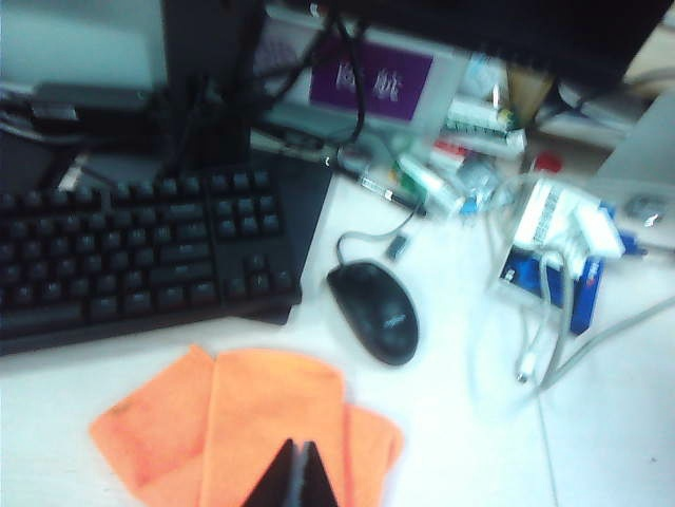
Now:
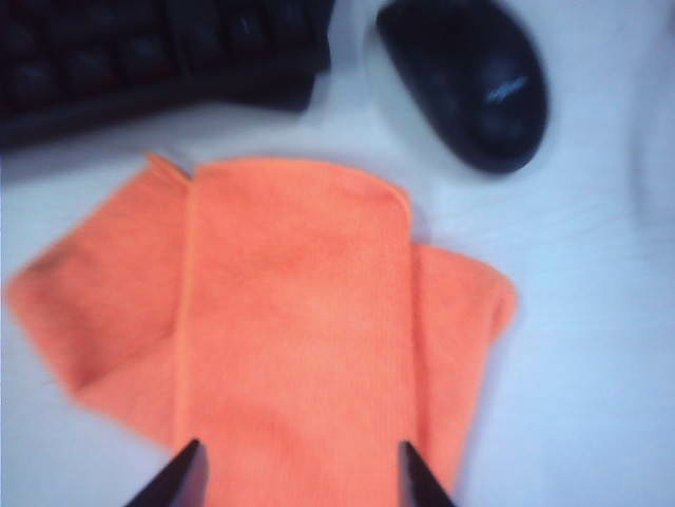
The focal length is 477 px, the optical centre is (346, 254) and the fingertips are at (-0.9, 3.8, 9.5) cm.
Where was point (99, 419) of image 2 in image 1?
out of view
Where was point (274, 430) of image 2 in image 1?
out of view
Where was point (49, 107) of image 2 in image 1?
[142, 316]
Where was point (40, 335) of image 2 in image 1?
[113, 454]
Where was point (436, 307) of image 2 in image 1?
[357, 442]
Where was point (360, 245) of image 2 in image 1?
[314, 403]
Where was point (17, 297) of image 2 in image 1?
[99, 430]
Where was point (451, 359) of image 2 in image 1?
[366, 475]
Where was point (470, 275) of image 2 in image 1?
[377, 423]
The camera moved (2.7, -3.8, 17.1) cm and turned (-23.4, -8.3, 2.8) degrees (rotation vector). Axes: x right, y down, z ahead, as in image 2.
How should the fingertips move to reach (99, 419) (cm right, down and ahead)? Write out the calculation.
Same point in image 1: out of view, so can't triangulate
Estimated depth ≈ 21.4 cm
Right of the camera = (x − centre x) × depth ÷ focal length = (99 − 346) × 21.4 ÷ 477 = -11.1 cm
Down from the camera = (y − centre y) × depth ÷ focal length = (419 − 254) × 21.4 ÷ 477 = 7.4 cm
From the fingertips = (right, down, depth) − fingertips = (-11.1, 7.4, 21.4) − (-0.9, 3.8, 9.5) = (-10.2, 3.6, 11.9) cm
Between the fingers? no
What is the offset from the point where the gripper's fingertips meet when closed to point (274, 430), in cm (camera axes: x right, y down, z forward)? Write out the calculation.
Same point in image 1: out of view, so can't triangulate
Estimated depth ≈ 19.5 cm
Right of the camera = (x − centre x) × depth ÷ focal length = (274 − 346) × 19.5 ÷ 477 = -2.9 cm
Down from the camera = (y − centre y) × depth ÷ focal length = (430 − 254) × 19.5 ÷ 477 = 7.2 cm
From the fingertips = (right, down, depth) − fingertips = (-2.9, 7.2, 19.5) − (-0.9, 3.8, 9.5) = (-2.0, 3.4, 10.0) cm
Between the fingers? no
